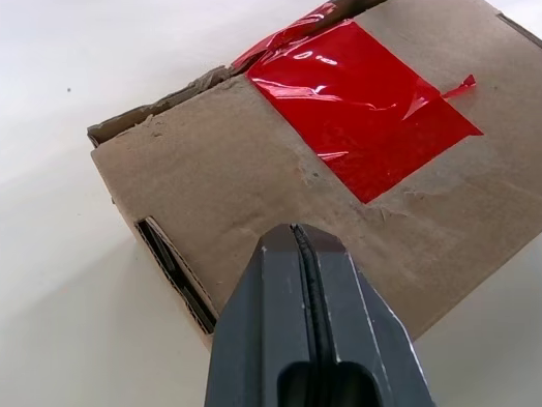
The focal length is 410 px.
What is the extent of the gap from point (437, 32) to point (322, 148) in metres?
0.065

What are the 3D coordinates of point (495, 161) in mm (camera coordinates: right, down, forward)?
(66, -12, 119)

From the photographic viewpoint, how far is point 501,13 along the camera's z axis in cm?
14.6

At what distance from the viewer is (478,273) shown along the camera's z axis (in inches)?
4.00

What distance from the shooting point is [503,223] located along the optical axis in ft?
0.359

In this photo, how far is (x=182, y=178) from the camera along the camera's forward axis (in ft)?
0.369

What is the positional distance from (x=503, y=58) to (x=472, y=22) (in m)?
0.018

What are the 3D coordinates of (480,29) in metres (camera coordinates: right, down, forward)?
(0.073, -0.061, 0.143)

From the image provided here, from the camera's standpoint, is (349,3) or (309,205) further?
(349,3)

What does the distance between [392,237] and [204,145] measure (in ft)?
0.191

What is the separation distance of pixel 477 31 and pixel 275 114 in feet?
0.263

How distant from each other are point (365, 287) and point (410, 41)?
4.13 inches

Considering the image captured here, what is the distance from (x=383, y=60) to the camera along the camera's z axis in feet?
0.448

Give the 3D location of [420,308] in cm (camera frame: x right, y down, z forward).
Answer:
(3.6, 2.5, 9.8)

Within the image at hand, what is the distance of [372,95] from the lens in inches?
5.07

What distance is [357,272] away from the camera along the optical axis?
0.072 m

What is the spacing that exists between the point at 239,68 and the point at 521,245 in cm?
9.7

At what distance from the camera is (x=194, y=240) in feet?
0.342

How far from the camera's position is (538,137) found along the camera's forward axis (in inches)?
4.84

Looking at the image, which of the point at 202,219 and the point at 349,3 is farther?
the point at 349,3
